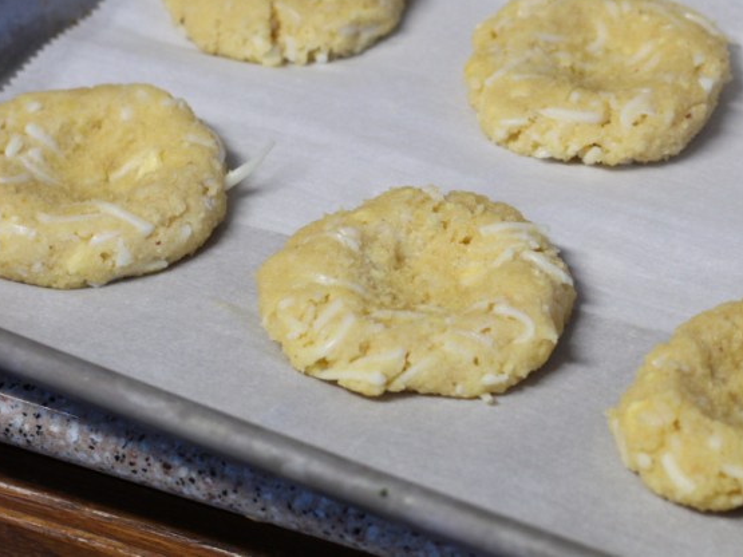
depth from camera for the dough ball with cheese shreds at (417, 295)
(Unit: mm) Reply in plain English. Answer: About 687 millimetres from the camera.
How long is the dough ball with cheese shreds at (417, 295), measured along its longest visible side, in mm? Reply in plain English. Answer: It's 88 millimetres long.
